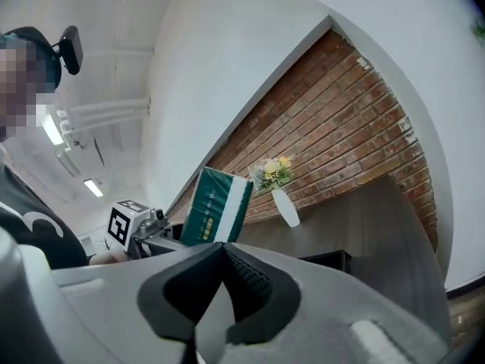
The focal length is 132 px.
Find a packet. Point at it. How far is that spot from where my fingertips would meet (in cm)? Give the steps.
Where the fingertips would meet: at (216, 243), depth ≈ 10.7 cm
Packet: at (216, 207), depth ≈ 15.8 cm
Forward = object depth − fingertip depth = 15.8 − 10.7 = 5.1 cm
Right of the fingertips ≈ -0.3 cm
Down from the fingertips ≈ -2.1 cm
Straight-line distance = √(forward² + right² + down²) = √(5.1² + (-0.3)² + (-2.1)²) = 5.5 cm
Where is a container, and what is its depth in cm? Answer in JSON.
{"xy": [328, 259], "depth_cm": 20.1}
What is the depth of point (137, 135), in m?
2.33
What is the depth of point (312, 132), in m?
0.57
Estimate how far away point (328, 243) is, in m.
0.34
